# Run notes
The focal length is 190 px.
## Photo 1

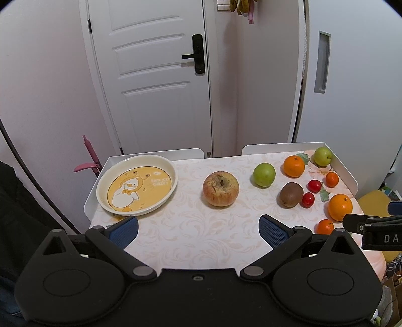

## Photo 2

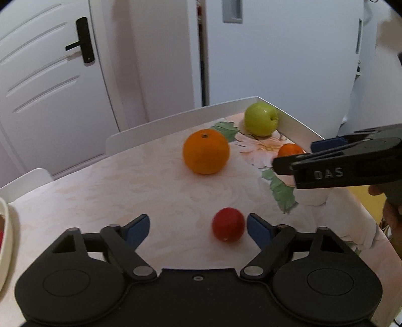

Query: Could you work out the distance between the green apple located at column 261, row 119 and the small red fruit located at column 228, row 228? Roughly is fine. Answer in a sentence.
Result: The green apple located at column 261, row 119 and the small red fruit located at column 228, row 228 sit about 0.18m from each other.
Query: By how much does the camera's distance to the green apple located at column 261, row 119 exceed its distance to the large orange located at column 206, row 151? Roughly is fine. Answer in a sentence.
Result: Compared with the large orange located at column 206, row 151, the green apple located at column 261, row 119 is farther from the lens by 0.05m.
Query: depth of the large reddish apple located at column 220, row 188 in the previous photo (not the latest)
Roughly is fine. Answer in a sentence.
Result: The large reddish apple located at column 220, row 188 in the previous photo (not the latest) sits 0.35m from the camera.
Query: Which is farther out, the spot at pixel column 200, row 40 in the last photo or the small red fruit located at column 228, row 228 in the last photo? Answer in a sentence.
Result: Comparing the small red fruit located at column 228, row 228 in the last photo and the spot at pixel column 200, row 40 in the last photo, the more distant object is the spot at pixel column 200, row 40 in the last photo.
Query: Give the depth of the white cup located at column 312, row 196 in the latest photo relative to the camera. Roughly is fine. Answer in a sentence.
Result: Relative to the camera, the white cup located at column 312, row 196 in the latest photo sits at a depth of 0.19m.
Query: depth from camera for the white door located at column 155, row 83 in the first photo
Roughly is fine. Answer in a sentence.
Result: The depth at the white door located at column 155, row 83 in the first photo is 1.15m.
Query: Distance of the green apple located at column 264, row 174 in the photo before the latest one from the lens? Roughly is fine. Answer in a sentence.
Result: The distance from the camera to the green apple located at column 264, row 174 in the photo before the latest one comes out to 0.39m.
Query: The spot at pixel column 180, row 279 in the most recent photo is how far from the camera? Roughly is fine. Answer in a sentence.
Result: The spot at pixel column 180, row 279 in the most recent photo lies at roughly 0.06m from the camera.
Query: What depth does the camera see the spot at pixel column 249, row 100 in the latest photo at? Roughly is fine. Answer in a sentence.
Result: Measured from the camera, the spot at pixel column 249, row 100 in the latest photo is 0.31m away.
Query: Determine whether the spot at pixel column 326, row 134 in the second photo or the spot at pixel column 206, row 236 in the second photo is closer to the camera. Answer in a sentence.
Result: Measured from the camera, the closer of the spot at pixel column 326, row 134 in the second photo and the spot at pixel column 206, row 236 in the second photo is the spot at pixel column 206, row 236 in the second photo.
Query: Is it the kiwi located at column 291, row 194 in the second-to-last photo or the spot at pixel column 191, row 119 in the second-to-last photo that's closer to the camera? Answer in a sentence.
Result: Between the kiwi located at column 291, row 194 in the second-to-last photo and the spot at pixel column 191, row 119 in the second-to-last photo, the lens is nearest to the kiwi located at column 291, row 194 in the second-to-last photo.
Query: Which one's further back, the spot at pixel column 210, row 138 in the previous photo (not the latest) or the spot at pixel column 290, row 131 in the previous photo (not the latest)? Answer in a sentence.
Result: Of the spot at pixel column 210, row 138 in the previous photo (not the latest) and the spot at pixel column 290, row 131 in the previous photo (not the latest), the more distant from the viewpoint is the spot at pixel column 210, row 138 in the previous photo (not the latest).
